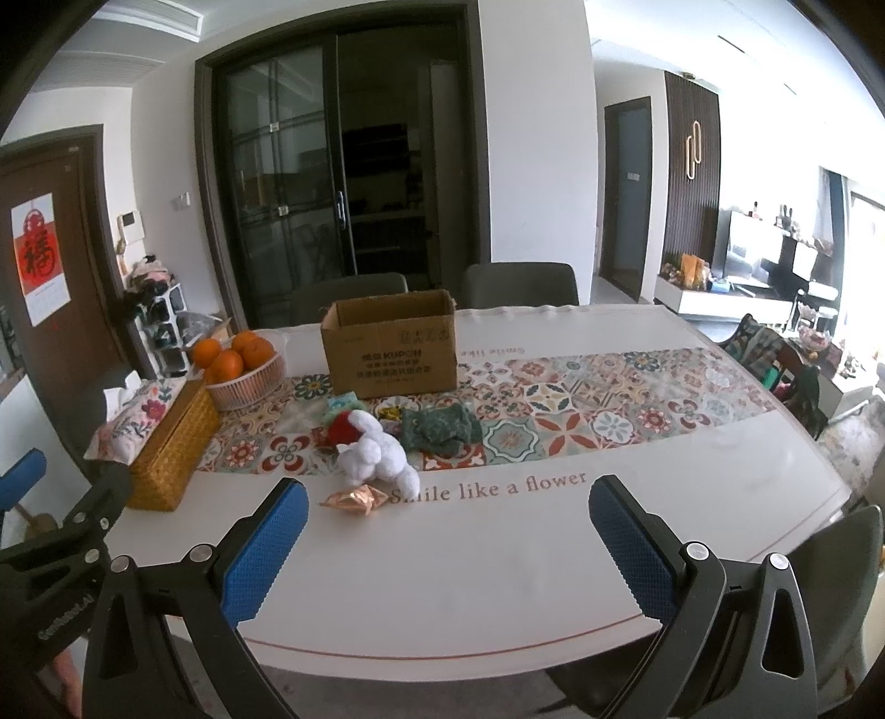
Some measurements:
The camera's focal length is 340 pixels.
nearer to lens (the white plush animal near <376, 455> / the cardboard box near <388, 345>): the white plush animal
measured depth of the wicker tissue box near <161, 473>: 378 mm
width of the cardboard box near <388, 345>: 225 mm
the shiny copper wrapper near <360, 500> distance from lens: 396 mm
